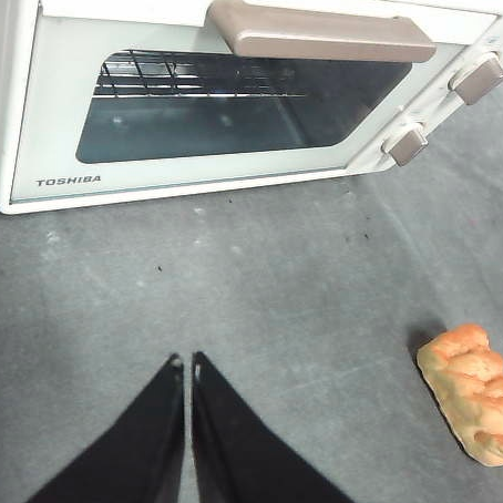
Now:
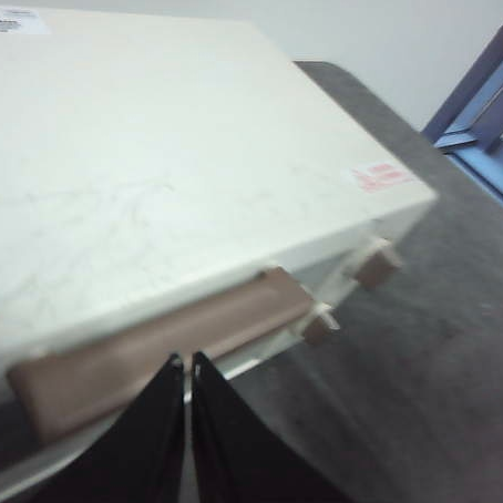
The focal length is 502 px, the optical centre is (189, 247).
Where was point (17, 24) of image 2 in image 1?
out of view
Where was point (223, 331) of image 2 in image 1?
[362, 37]
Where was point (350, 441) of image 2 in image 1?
[409, 261]
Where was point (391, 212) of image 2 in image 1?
out of view
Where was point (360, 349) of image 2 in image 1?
[432, 201]
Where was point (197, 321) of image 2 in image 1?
[344, 24]
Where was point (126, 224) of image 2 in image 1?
out of view
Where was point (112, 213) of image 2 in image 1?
out of view
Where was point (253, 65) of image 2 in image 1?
out of view
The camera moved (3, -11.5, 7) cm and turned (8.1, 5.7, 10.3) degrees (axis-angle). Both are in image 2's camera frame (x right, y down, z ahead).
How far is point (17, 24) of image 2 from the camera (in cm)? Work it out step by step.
In image 1: out of view, so can't triangulate
Depth by eye ≈ 28.2 cm
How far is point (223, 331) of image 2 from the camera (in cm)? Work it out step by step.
In image 1: (362, 37)
Lens distortion: small
Corrected for the turn = (362, 37) rotated by (-8.1, -5.7, -10.3) degrees = (270, 99)
Shift in y = 99 - 331 = -232 px
Pixels from centre = 99 - 247 = -148 px
Depth = (focal length * move down - pixels from centre * move ahead) / shift = (502 * (-11.5) - (-148) * 7) / (-232) = (-5773 - (-1036)) / (-232) = -4737 / (-232) = 20.4 cm
